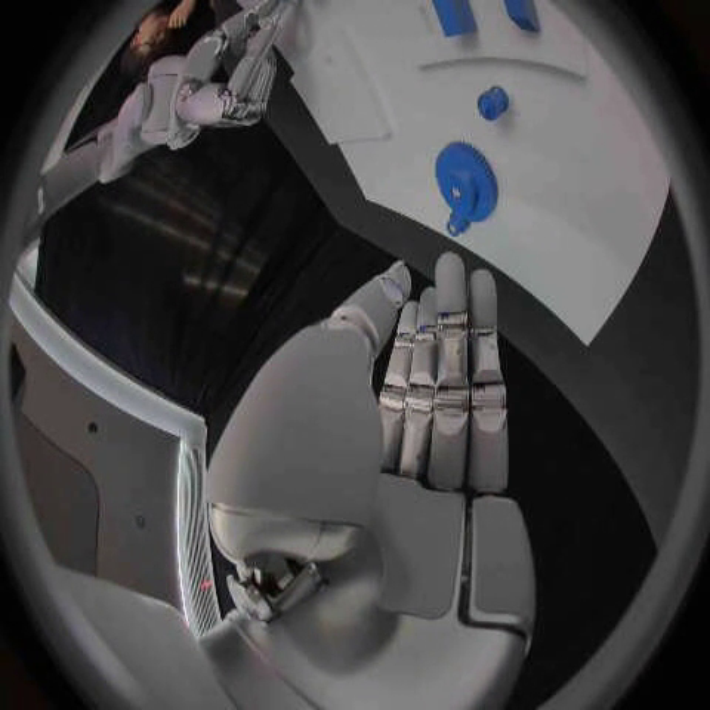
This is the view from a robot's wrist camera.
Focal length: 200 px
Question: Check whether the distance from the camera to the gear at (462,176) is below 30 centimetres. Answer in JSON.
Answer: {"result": true}

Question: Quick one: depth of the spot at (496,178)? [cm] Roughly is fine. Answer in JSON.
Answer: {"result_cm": 11}

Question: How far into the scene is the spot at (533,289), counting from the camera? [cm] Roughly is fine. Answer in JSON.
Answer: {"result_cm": 15}

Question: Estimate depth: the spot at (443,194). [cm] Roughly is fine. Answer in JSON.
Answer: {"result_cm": 15}

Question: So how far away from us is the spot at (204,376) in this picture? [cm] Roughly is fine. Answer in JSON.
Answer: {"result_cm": 120}

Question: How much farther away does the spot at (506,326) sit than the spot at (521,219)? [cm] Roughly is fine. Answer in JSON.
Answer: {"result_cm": 12}

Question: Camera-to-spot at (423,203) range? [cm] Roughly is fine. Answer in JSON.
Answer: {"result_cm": 21}

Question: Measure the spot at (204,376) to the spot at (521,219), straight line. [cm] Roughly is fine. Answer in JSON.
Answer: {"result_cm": 165}

